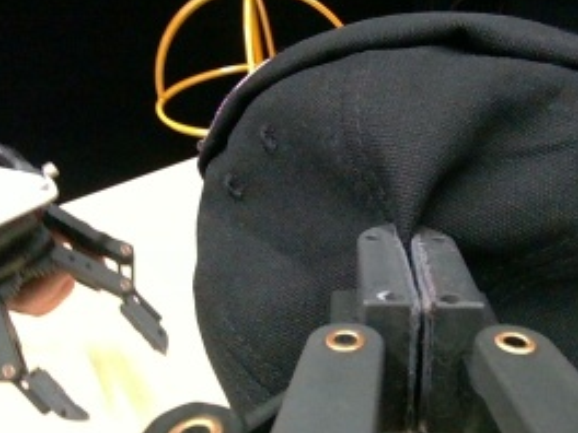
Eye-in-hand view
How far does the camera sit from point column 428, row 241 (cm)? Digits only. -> 10.7
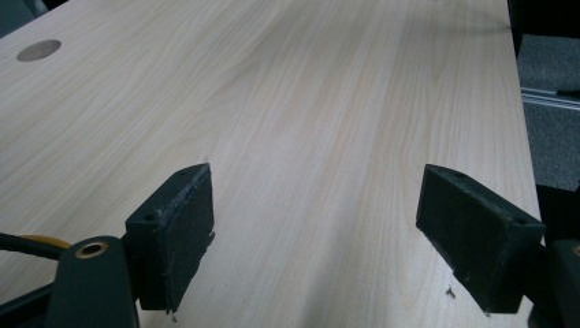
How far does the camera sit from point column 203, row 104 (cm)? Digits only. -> 27.0
